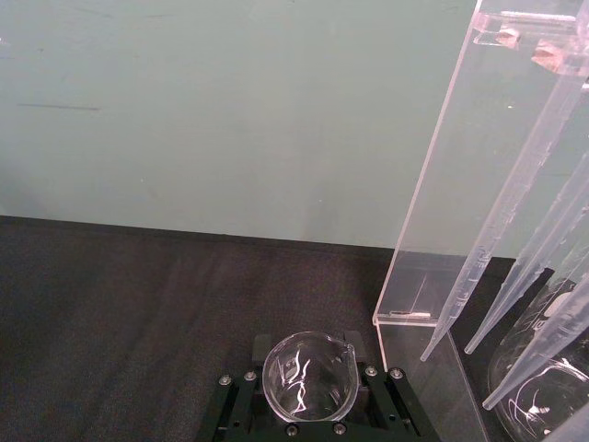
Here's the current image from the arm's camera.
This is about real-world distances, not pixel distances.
As the crow flies, the point at (62, 426) to the point at (391, 357) is 18.3 cm.
Ranking the point at (472, 361) and the point at (418, 107) by depth, the farther comes out as the point at (418, 107).
In the comparison between the point at (102, 284) and the point at (177, 202), the closer to the camera is the point at (102, 284).
The distance from the camera to the point at (373, 381) is 13.1 cm.
